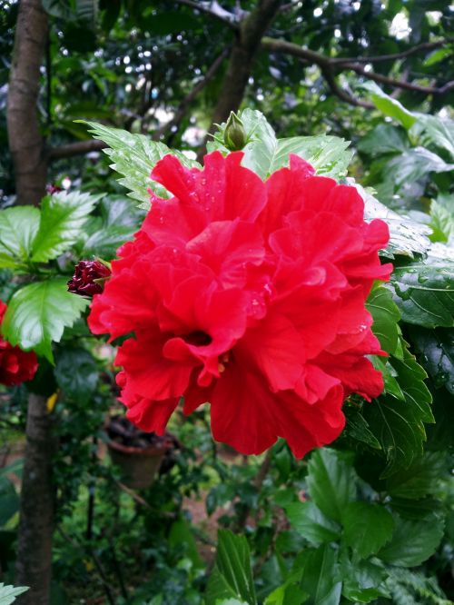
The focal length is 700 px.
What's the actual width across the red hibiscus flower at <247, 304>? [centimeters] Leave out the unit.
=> 10.6
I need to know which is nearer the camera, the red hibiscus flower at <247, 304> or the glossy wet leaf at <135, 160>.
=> red hibiscus flower
